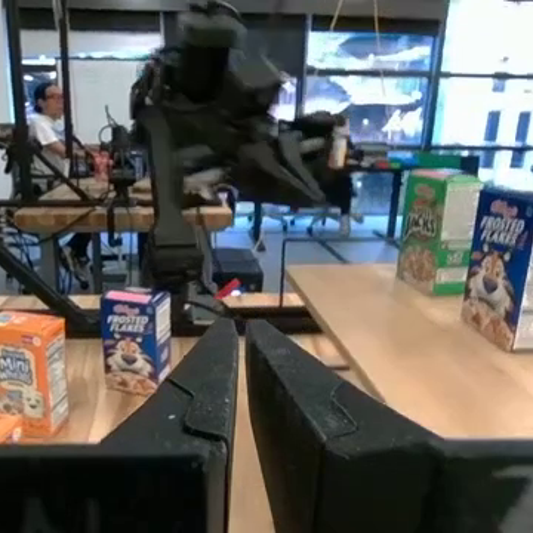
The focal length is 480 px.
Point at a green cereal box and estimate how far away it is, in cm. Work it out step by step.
Pixel: (441, 191)
Edges: (427, 292), (446, 170)
Span in the image = √((446 - 427)² + (292 - 170)²) = 123 px
True span ≈ 12.5 cm
Depth = focal length × true span / span in the image = 480 × 12.5 / 123 = 48.8 cm
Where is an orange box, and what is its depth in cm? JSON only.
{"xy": [21, 335], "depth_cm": 47.5}
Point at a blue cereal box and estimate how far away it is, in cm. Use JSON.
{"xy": [530, 222], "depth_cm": 34.9}
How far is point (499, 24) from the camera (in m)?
4.395
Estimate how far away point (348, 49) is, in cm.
447.3
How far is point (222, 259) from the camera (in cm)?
245.4
